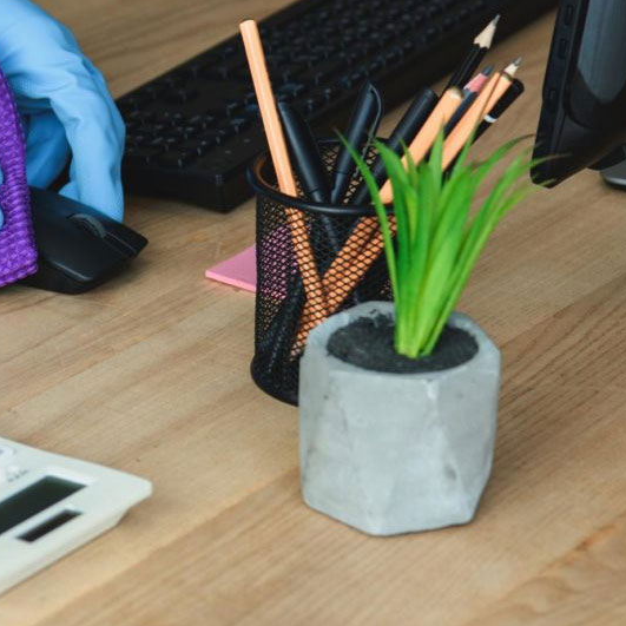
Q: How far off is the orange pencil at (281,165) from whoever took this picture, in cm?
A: about 104.9 centimetres
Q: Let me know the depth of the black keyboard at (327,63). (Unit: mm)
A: about 1319 millimetres
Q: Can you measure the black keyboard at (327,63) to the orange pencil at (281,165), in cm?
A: about 27.9 centimetres
